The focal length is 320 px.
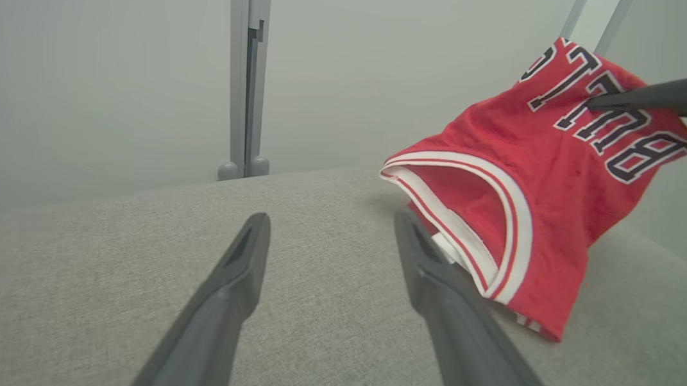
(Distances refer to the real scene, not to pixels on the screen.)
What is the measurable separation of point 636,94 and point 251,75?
1.752 feet

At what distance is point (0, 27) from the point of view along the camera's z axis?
13.65 inches

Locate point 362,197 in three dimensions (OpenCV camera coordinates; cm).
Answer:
(2.0, 0.6, 35.1)

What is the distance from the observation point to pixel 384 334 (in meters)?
0.206

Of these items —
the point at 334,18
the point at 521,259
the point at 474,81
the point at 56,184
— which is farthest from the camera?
the point at 474,81

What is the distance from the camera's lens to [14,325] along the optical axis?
0.546 feet

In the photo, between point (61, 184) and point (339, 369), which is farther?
point (61, 184)

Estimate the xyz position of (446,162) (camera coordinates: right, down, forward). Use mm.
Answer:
(93, -27, 285)

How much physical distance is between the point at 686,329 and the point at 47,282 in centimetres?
51.3

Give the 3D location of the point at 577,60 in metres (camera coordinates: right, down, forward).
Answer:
(0.187, -0.106, 0.246)

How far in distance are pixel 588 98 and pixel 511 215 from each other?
0.117 meters

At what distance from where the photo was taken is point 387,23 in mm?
653

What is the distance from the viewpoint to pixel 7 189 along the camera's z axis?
1.441ft

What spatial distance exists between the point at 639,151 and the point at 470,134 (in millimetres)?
124

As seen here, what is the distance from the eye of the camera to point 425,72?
0.793 metres

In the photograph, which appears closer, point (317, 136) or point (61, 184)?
point (61, 184)

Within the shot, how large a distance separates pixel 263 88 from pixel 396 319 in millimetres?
507

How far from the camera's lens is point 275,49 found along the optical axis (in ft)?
1.842

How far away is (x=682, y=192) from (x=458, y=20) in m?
0.697

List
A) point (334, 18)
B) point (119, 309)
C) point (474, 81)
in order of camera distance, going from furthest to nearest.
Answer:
point (474, 81), point (334, 18), point (119, 309)

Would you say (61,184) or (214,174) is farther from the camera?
(214,174)

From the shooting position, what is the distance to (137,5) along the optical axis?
0.413 meters

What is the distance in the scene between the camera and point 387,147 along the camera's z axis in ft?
2.881
